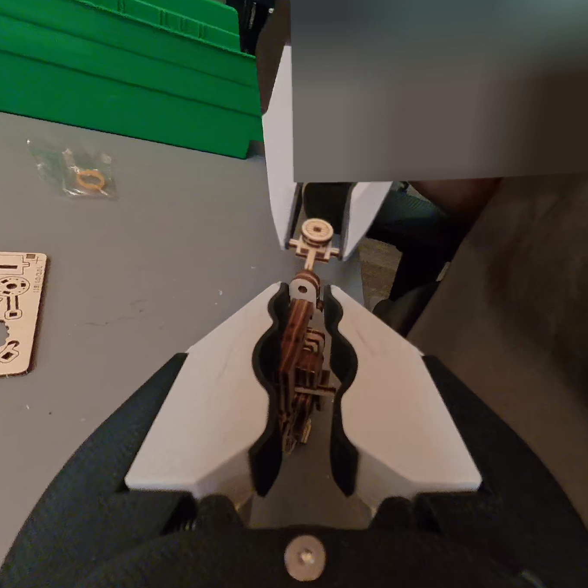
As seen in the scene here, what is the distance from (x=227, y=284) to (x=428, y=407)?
0.208m

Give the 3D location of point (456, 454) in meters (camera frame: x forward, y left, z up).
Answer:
(0.065, -0.032, -0.032)

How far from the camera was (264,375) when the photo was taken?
0.311ft

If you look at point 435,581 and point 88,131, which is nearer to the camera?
point 435,581

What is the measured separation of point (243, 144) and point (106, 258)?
224 mm

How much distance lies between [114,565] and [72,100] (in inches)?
15.79

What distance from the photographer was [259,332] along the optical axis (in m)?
0.103

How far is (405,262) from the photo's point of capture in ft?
1.351

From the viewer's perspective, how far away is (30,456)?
15.3cm

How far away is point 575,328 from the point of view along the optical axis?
19.2cm

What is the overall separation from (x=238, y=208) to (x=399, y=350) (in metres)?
0.279

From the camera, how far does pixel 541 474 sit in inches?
2.41

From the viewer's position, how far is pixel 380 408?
0.076m

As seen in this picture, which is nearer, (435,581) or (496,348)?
(435,581)

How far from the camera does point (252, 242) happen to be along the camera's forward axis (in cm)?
31.2

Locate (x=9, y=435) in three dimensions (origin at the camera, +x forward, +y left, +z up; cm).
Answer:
(15.7, 12.5, -6.3)
